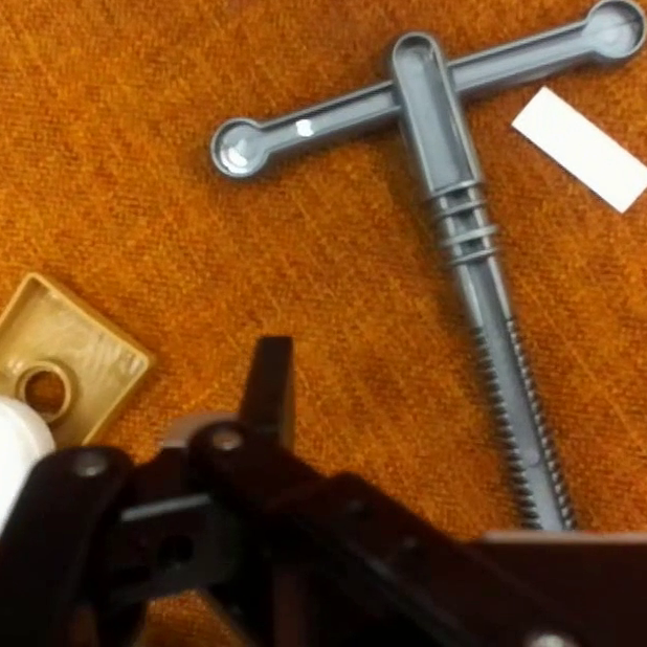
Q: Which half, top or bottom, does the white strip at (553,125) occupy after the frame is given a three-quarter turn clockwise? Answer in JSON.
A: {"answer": "top"}
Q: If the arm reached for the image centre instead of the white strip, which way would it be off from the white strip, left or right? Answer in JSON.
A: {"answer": "left"}
